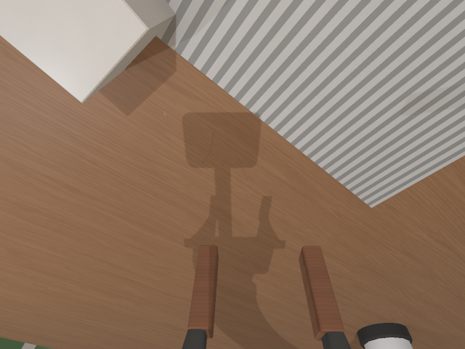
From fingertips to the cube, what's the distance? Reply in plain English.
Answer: The separation between the fingertips and the cube measures 13.1 cm.
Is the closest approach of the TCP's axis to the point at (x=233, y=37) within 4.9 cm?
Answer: no
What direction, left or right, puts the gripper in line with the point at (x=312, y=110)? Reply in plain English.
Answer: For alignment with the point at (x=312, y=110), the direction of travel is right.
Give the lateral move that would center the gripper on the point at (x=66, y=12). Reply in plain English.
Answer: With respect to the gripper tips, the lateral displacement of the point at (x=66, y=12) is 8.6 cm to the left.
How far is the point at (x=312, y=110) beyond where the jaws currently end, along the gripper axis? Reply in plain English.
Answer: The approach depth from the fingertips to the point at (x=312, y=110) is about 10.7 cm.
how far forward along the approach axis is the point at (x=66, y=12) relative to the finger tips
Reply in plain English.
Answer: Depth-wise, along the approach, the point at (x=66, y=12) lies in front of the fingers by 5.4 cm.
